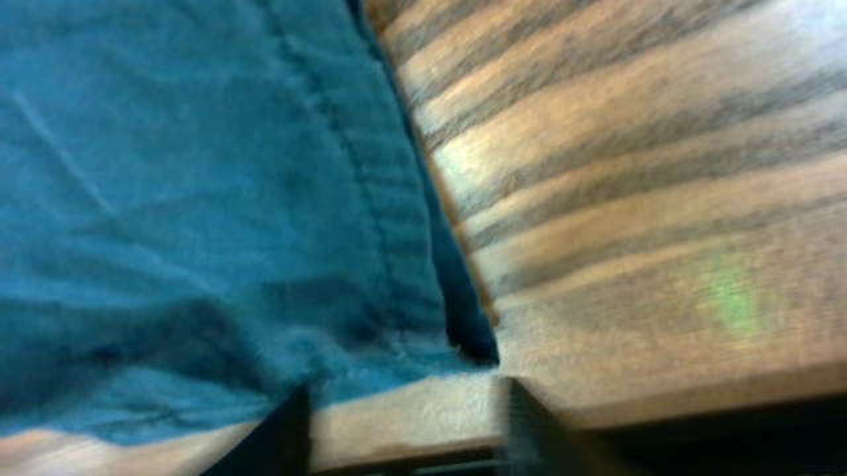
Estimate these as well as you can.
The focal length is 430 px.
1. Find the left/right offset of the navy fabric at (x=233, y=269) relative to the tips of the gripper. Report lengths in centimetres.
Close to 4.2 centimetres left.
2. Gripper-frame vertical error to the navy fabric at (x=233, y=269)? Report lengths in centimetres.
Shift 2.4 centimetres up.
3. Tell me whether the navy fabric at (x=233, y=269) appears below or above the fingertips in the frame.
In the frame, the navy fabric at (x=233, y=269) is above the fingertips.
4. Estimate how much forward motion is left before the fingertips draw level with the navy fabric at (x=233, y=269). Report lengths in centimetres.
Close to 1.4 centimetres.
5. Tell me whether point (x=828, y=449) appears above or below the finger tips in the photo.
Point (x=828, y=449) appears below the finger tips in the photo.
